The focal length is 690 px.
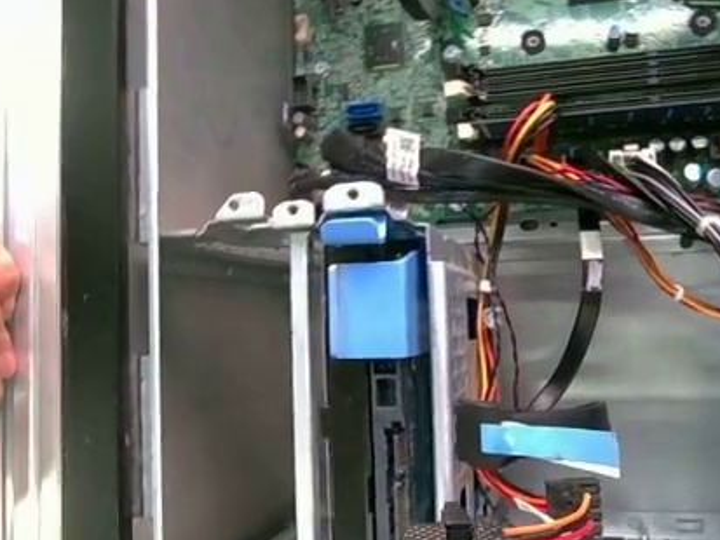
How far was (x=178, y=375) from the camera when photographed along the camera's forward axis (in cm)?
24.6

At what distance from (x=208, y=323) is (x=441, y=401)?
0.368ft

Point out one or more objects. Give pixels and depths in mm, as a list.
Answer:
- disk (379, 302): 189 mm
- motherboard (628, 14): 307 mm

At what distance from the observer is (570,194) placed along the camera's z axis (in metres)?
0.254

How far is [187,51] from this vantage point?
265 millimetres

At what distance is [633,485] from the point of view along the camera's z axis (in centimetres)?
30.9

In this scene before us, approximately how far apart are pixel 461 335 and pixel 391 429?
0.046m

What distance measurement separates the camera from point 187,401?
249mm

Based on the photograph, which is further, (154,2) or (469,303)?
(469,303)

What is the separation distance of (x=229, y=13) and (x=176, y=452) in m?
0.181

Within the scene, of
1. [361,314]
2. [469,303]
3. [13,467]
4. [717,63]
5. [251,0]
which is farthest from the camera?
[13,467]

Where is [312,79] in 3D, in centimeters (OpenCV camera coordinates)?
(-2.3, -9.4, 34.6)

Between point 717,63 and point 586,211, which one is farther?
point 717,63

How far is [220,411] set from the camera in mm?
272

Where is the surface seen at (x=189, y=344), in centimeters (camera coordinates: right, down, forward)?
(-6.1, 2.7, 25.5)

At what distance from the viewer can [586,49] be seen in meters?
0.312

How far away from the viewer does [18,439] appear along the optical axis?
1.372ft

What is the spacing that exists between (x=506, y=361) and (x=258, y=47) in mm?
187
